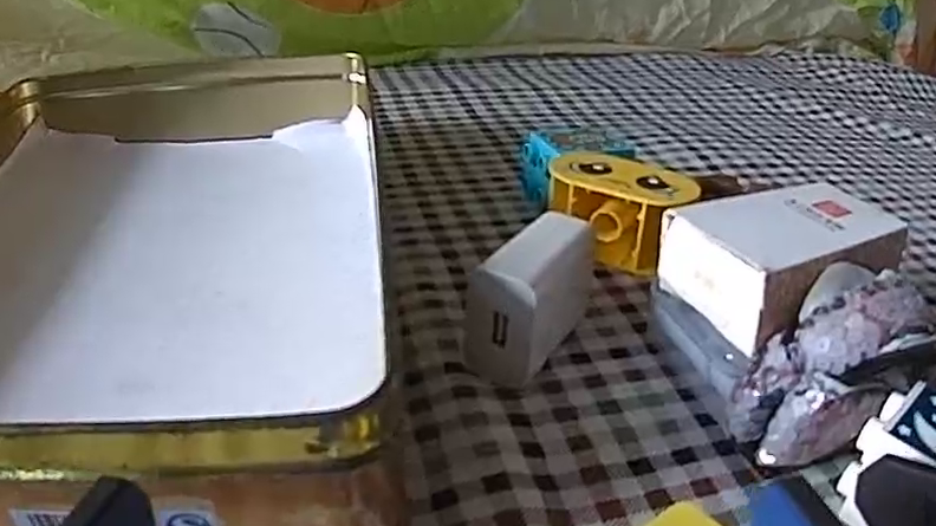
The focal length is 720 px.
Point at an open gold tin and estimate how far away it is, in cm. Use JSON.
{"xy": [58, 446], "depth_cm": 11.5}
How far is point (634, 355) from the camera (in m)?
0.225
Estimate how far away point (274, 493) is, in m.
0.128
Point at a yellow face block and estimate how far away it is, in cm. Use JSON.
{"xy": [619, 197], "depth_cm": 27.0}
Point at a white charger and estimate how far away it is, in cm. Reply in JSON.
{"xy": [531, 310], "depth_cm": 19.6}
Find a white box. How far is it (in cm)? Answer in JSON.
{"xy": [779, 257], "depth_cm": 17.8}
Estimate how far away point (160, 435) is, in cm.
11.7
